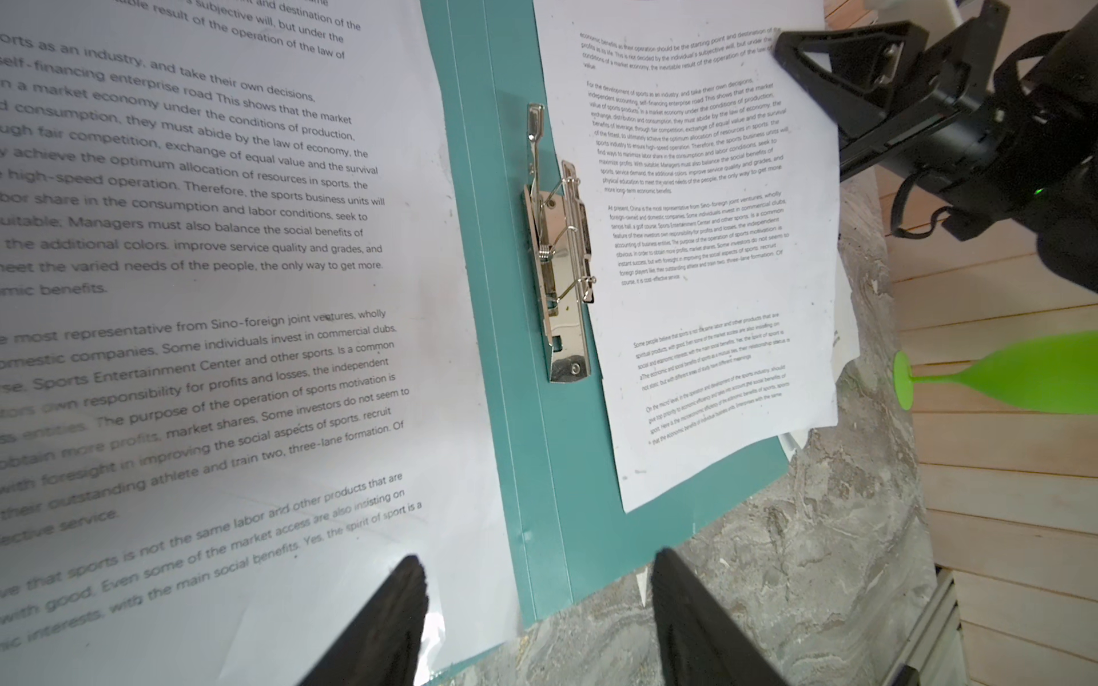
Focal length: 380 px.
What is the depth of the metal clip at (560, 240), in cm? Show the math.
Actual span ≈ 3.1 cm
Edge pixels: (531, 245), (589, 237)
Span in the image = √((589 - 531)² + (245 - 237)²) = 59 px
Depth = focal length · actual span / span in the image = 380 · 3.1 / 59 = 20.0 cm
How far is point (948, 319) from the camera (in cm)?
54.3
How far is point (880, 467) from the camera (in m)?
0.449
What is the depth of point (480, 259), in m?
0.190
